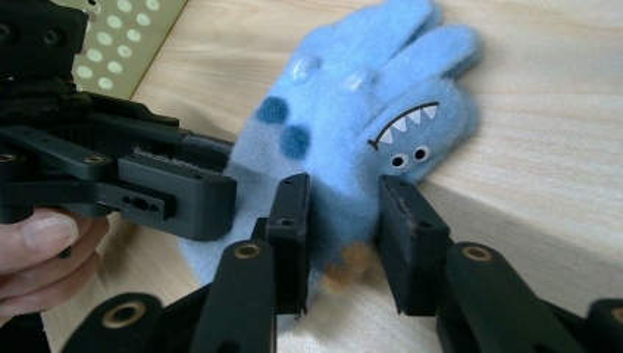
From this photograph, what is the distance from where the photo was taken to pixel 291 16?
18.3cm

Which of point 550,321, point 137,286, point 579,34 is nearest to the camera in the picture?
point 550,321

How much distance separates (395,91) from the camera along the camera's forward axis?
4.28 inches

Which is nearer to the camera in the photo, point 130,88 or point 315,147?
point 315,147

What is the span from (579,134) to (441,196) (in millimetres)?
40

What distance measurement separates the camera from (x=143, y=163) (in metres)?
0.108

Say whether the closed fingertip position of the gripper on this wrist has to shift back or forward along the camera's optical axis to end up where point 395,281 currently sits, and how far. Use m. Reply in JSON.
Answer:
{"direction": "back", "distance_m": 0.035}

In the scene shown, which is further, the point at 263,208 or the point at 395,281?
the point at 263,208

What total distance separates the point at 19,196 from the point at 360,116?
114mm

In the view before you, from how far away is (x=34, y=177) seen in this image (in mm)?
105

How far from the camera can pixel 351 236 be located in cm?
9.0

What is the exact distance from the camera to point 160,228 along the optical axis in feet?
0.373

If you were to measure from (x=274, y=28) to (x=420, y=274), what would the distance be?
16.8 centimetres

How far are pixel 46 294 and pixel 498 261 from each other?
19.7 centimetres

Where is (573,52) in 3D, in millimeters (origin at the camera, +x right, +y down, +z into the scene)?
(79, -37, 96)

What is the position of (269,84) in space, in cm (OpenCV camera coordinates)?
(-2.2, -5.0, 17.3)

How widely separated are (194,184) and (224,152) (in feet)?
0.124

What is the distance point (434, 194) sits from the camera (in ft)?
0.343

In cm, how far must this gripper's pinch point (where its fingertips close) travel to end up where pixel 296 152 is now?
2.3

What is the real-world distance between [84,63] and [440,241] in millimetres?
279

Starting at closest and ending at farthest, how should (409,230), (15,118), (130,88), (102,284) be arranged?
(409,230) < (15,118) < (102,284) < (130,88)

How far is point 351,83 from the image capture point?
0.113 m

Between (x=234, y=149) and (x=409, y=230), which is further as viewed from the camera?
(x=234, y=149)

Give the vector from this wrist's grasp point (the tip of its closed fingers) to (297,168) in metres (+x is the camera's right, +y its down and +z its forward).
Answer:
(-0.014, -0.009, 0.007)

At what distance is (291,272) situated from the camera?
0.233 feet

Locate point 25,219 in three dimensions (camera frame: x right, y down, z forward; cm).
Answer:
(-10.7, 1.6, 11.9)

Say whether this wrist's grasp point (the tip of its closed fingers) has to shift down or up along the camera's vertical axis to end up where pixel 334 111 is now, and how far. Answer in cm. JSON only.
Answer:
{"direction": "up", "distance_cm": 3.0}
